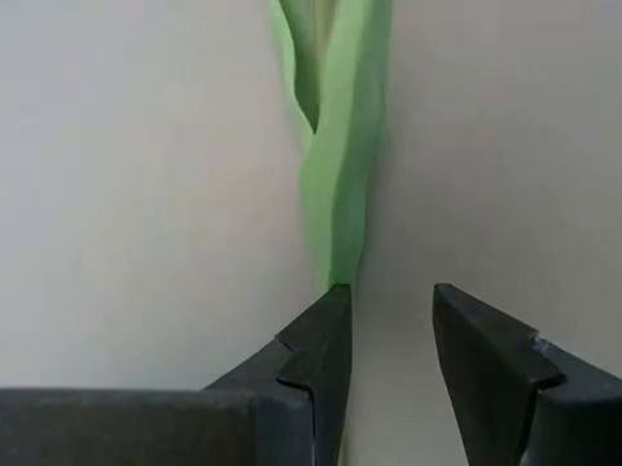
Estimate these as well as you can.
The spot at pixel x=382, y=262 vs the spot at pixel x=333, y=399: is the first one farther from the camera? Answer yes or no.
yes
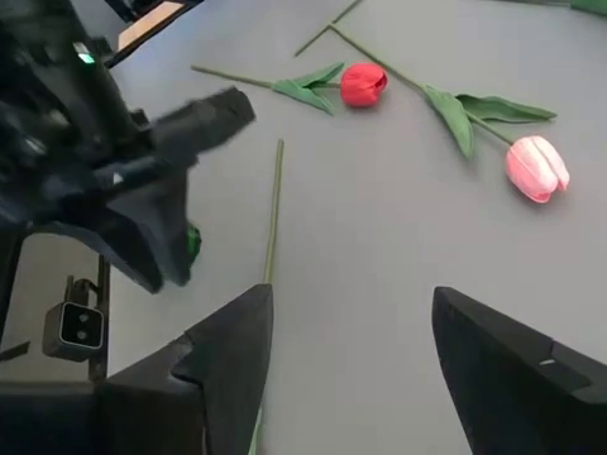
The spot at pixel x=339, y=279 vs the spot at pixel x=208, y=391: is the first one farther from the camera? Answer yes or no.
yes
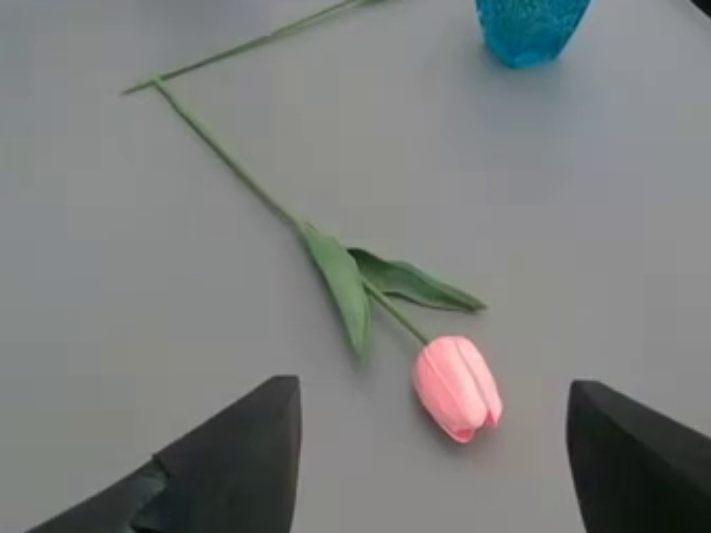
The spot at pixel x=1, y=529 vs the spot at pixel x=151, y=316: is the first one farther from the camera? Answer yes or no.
no
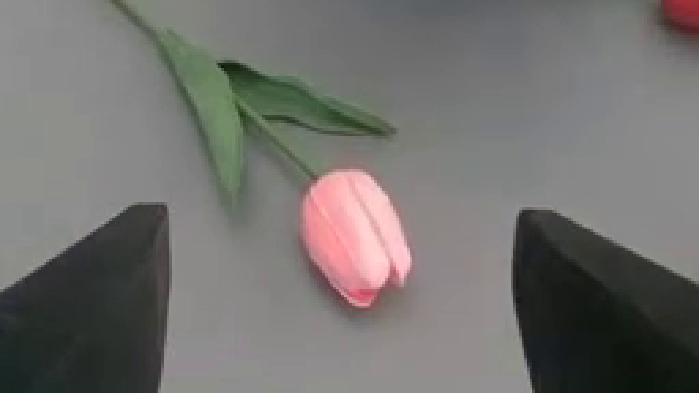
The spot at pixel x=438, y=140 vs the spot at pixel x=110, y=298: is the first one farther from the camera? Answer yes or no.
yes
